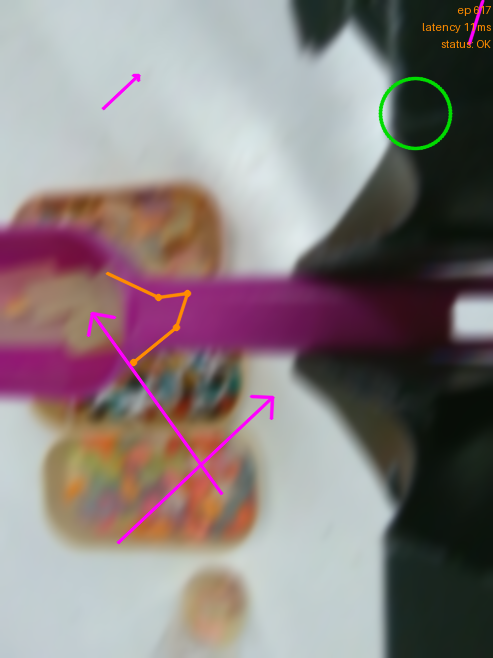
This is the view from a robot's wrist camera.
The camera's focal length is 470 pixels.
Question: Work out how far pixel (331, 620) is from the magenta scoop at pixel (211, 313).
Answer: 15.9 inches

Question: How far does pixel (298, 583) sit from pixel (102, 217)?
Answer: 14.5 inches

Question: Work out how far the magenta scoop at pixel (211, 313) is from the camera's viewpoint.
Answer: 5.2 inches

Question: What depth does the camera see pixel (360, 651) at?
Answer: 16.7 inches

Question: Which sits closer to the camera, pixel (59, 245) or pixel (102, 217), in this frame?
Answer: pixel (59, 245)

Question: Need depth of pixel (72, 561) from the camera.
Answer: 18.0 inches

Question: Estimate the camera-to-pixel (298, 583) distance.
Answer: 16.8 inches

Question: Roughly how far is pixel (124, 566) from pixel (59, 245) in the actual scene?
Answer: 15.5 inches

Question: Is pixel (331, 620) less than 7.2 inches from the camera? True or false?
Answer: false

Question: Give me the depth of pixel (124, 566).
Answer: 17.7 inches

